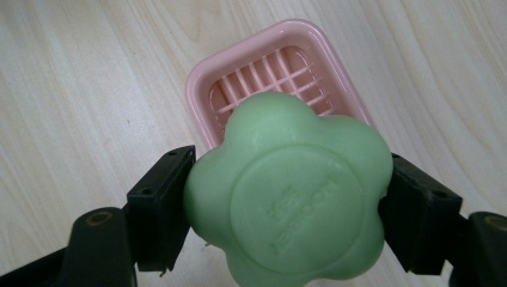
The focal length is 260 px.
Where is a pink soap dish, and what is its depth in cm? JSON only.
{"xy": [283, 61], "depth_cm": 15.1}
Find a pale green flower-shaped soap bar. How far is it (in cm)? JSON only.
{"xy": [286, 188], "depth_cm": 6.9}
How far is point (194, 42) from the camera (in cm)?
17.7
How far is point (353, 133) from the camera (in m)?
0.076
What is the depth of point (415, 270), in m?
0.069
